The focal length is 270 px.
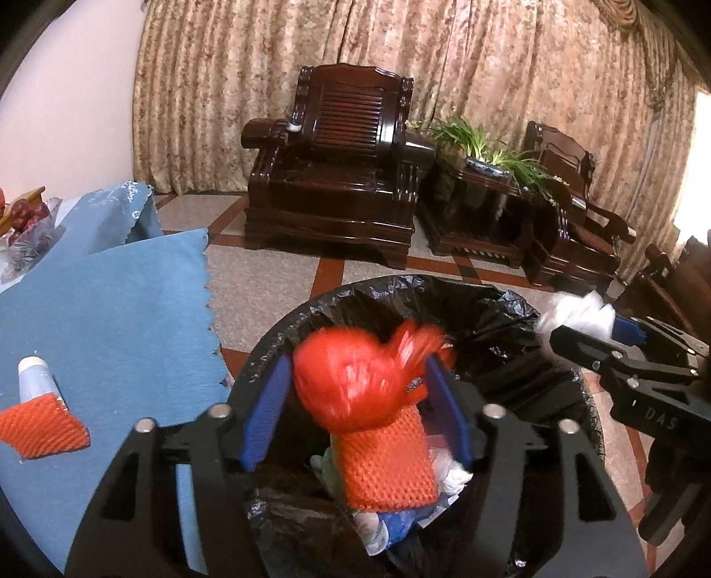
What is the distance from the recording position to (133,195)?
652 millimetres

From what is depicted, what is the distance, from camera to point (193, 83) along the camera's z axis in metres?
1.313

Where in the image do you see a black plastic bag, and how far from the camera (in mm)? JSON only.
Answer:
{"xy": [498, 307], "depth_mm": 287}

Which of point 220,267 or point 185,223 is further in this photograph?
point 185,223

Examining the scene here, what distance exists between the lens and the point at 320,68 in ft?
4.194

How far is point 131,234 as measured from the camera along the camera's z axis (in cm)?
64.9

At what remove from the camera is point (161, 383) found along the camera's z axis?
0.199 meters

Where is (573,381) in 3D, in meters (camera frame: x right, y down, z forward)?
(0.226, 0.093, 0.208)

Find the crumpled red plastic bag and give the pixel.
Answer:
[356,383]

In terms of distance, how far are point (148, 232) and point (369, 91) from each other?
1.440m

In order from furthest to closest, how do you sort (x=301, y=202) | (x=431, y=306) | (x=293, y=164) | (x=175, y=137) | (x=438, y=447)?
(x=175, y=137) → (x=293, y=164) → (x=301, y=202) → (x=431, y=306) → (x=438, y=447)

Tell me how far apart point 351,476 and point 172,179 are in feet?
8.027

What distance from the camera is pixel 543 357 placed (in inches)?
9.49

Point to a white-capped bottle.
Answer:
(33, 378)

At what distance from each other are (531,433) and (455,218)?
144.1 cm

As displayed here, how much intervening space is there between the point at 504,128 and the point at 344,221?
1.440m

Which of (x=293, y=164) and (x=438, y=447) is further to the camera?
(x=293, y=164)

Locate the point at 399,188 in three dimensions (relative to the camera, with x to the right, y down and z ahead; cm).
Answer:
(18.4, -45.5, 113.3)

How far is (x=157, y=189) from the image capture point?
178.5 centimetres

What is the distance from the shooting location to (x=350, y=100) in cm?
138.0
